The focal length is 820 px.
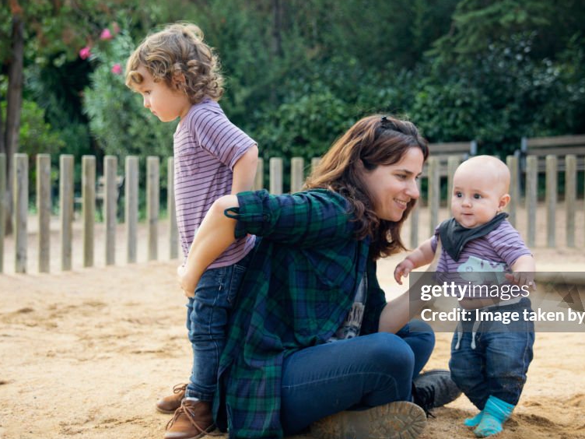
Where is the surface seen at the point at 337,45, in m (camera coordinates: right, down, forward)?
(0.90, -3.51, 16.61)

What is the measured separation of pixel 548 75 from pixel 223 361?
42.3ft

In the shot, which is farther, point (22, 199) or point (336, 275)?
point (22, 199)

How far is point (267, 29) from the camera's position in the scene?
16.3 meters

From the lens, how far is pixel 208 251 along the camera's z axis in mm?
2769

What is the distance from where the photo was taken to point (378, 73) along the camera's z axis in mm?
15428

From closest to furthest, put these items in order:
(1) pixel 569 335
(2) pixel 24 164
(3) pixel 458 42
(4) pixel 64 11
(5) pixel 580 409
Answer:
1. (5) pixel 580 409
2. (1) pixel 569 335
3. (2) pixel 24 164
4. (4) pixel 64 11
5. (3) pixel 458 42

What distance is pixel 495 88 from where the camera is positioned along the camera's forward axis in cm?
1445

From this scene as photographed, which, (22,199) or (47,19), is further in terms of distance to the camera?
(47,19)

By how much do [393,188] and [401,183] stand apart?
3cm

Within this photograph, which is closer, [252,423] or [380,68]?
[252,423]

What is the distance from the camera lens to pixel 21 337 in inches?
195

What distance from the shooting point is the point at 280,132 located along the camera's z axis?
13.5m

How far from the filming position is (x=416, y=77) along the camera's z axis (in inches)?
594

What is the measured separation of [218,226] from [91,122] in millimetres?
12541

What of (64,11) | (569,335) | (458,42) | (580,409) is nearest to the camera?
(580,409)

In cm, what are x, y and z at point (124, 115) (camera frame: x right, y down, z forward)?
(-283, -175, 1401)

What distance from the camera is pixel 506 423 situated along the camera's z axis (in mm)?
3123

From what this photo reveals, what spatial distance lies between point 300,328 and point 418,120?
37.9 ft

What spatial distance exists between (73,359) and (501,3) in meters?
11.1

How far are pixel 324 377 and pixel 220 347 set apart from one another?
0.38 meters

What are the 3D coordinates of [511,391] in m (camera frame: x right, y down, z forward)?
(0.80, 0.63, 2.97)

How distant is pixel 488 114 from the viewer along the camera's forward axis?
1403 centimetres
